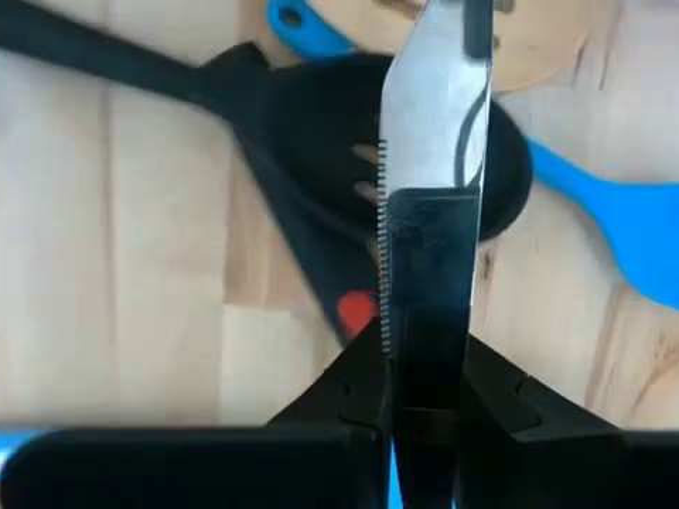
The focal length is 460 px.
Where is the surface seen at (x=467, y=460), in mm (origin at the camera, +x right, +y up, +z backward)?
(21, -33, -72)

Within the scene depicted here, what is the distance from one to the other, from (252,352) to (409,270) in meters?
0.131

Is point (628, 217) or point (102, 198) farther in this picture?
point (102, 198)

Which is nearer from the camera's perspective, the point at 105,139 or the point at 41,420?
the point at 105,139

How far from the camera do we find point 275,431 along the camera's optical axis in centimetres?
3.7

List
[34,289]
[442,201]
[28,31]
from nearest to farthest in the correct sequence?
[442,201], [28,31], [34,289]

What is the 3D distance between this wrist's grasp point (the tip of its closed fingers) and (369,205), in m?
0.053

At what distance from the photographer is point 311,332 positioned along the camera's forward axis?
7.44 inches

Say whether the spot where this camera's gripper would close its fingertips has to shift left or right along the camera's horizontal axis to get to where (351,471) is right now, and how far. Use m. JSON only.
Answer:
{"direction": "left", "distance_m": 0.017}

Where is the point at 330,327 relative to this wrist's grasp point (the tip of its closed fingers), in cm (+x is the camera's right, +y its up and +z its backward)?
(-2.1, -0.8, -6.2)

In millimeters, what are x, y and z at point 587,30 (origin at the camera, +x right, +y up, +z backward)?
(87, 79, -155)

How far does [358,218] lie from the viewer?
0.144 m

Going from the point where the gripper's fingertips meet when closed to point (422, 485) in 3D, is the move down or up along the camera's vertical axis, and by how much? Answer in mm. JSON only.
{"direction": "down", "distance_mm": 23}

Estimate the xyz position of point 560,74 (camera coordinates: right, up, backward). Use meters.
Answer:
(0.079, 0.064, -0.159)

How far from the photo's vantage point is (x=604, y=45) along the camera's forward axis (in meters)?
0.155

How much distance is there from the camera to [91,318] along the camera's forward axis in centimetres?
19.3

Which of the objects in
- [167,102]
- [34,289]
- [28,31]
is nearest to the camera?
[28,31]

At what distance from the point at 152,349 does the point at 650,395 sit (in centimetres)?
21.2

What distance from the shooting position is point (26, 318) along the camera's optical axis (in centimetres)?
19.4

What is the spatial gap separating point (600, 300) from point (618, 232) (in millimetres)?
33

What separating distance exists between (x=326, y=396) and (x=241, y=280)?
124 mm

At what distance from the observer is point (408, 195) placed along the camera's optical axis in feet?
0.241

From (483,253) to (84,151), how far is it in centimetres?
15.5

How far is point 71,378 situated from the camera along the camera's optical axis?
20.0cm

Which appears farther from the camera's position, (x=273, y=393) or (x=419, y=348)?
(x=273, y=393)

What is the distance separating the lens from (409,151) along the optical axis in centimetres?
7.2

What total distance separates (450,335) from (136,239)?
0.475 feet
